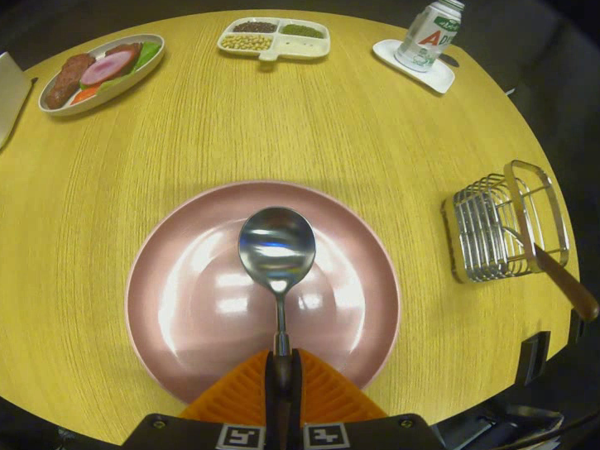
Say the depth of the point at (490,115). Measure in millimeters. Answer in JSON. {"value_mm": 344}
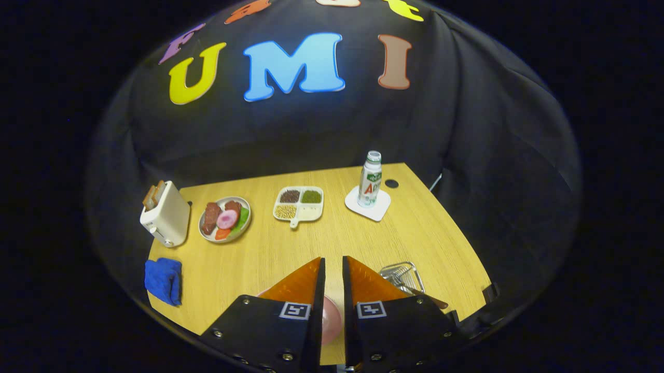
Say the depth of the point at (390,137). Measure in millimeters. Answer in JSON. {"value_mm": 650}
